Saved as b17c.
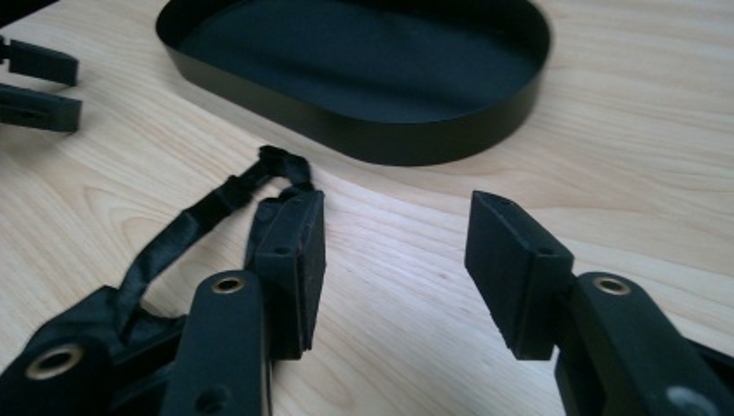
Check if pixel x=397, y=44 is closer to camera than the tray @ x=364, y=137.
Nope.
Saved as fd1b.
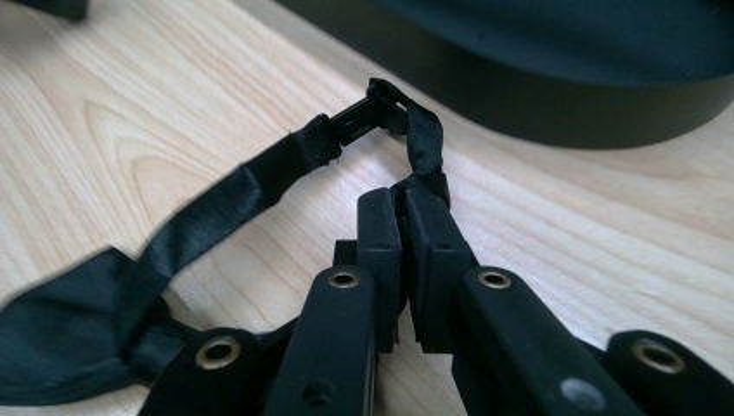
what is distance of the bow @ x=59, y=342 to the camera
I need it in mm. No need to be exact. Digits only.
105
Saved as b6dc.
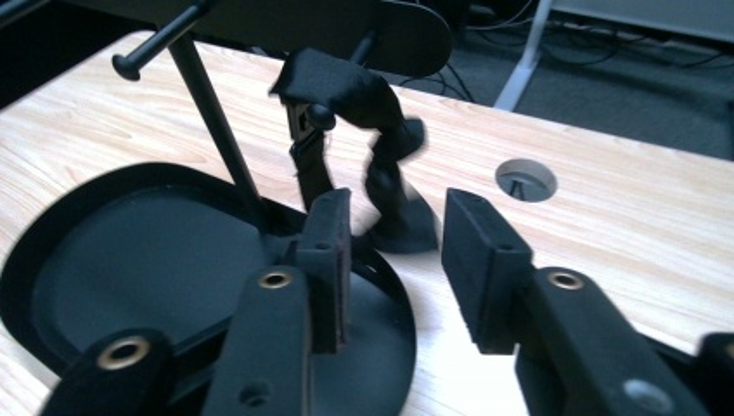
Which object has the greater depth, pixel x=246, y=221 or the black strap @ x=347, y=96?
pixel x=246, y=221
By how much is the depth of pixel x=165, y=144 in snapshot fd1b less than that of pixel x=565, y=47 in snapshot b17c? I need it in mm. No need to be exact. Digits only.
99
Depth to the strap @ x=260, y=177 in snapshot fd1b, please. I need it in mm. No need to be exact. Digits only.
99
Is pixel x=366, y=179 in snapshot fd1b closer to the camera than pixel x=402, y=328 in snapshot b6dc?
Yep.
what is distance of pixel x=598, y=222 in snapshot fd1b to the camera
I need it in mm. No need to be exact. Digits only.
119
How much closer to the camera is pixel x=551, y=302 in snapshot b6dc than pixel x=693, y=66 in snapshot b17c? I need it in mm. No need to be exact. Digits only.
155
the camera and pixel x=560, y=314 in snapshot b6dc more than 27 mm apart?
Yep.
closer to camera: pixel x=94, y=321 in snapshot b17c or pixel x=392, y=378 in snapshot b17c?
pixel x=392, y=378 in snapshot b17c
